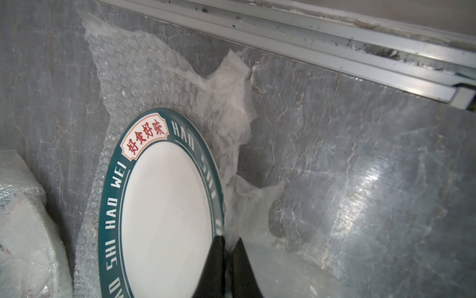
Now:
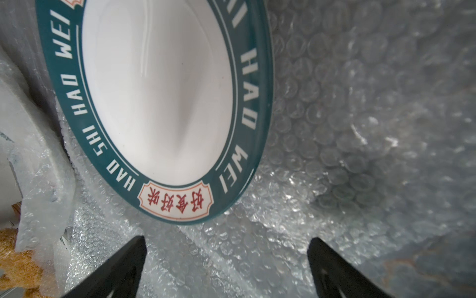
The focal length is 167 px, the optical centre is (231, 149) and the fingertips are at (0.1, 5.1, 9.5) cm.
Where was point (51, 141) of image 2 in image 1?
[60, 253]
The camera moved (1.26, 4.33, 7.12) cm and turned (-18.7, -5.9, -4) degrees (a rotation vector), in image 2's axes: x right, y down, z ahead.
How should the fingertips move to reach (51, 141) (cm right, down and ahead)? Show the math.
Match in image 1: (60, 253)
Lens distortion: small
Corrected for the turn = (60, 253) rotated by (18.7, 5.9, 4) degrees = (104, 174)
Parallax in x = 104 − 51 = 53 px
Pixels from centre = 104 − 231 = -127 px
Depth = (focal length × move right − pixels from centre × move ahead) ÷ parallax = (167 × 1.26 − (-127) × 7.12) ÷ 53 = (210.42 − (-904.24)) ÷ 53 = 1114.66 ÷ 53 = 21.0 cm
Right of the camera = (x − centre x) × depth ÷ focal length = (51 − 231) × 21.0 ÷ 167 = -22.6 cm
Down from the camera = (y − centre y) × depth ÷ focal length = (141 − 149) × 21.0 ÷ 167 = -1.0 cm
From the fingertips = (right, down, depth) − fingertips = (-22.6, -1.0, 21.0) − (0.1, 5.1, 9.5) = (-22.7, -6.1, 11.5) cm
Between the fingers? no
